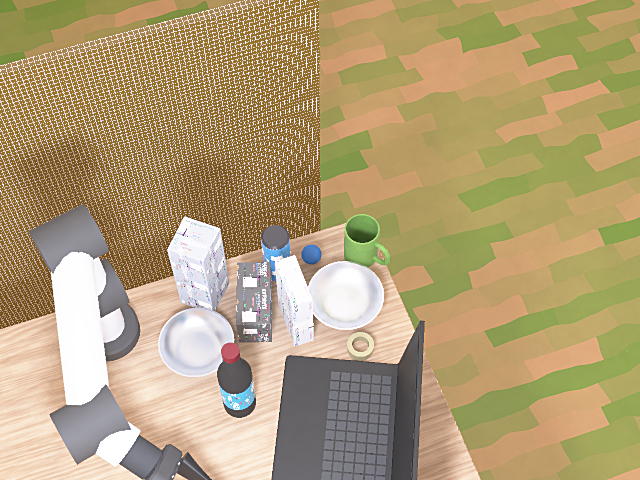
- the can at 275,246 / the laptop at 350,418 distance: 0.34 m
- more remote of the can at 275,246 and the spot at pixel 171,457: the can at 275,246
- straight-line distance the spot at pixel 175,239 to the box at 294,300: 0.24 m
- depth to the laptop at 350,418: 1.91 m
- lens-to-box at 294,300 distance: 1.85 m
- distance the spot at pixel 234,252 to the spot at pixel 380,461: 0.96 m
